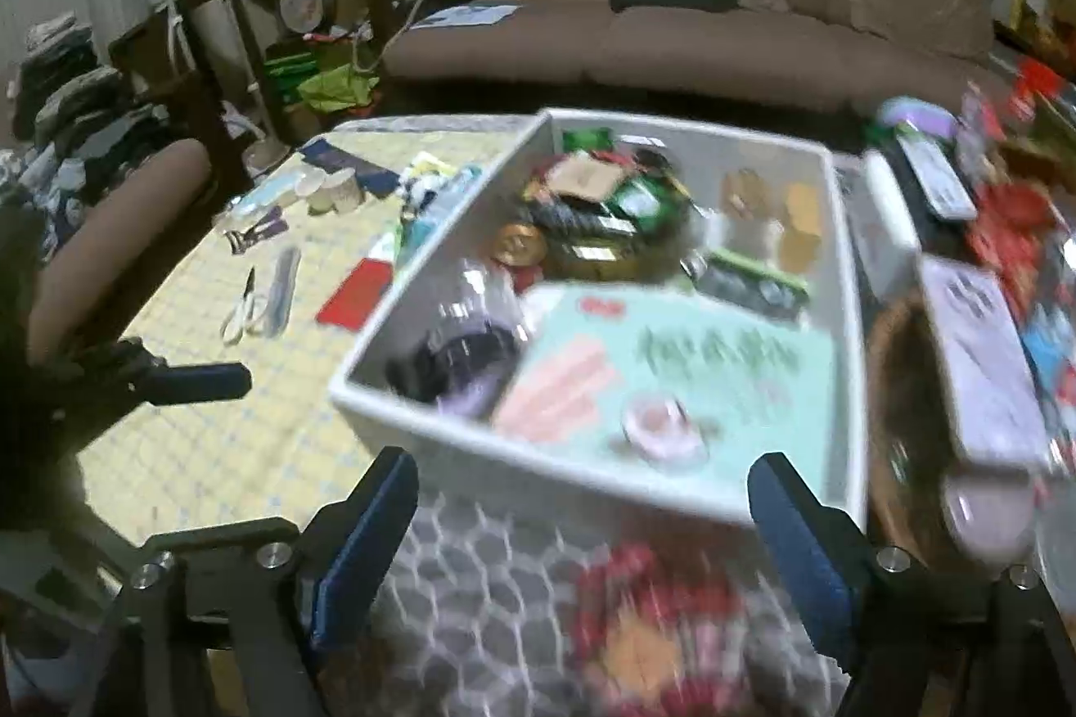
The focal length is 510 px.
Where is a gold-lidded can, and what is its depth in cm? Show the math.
Position in the image: (519, 244)
Opposite edges: (493, 245), (546, 245)
Span in the image = 546 − 493 = 53 px
Actual span ≈ 4.6 cm
Depth = focal length × actual span / span in the image = 510 × 4.6 / 53 = 44.3 cm
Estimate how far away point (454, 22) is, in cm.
124.5
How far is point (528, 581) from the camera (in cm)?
29.7
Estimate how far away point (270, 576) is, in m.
0.068
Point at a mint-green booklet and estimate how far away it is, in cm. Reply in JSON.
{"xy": [683, 385], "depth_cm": 30.4}
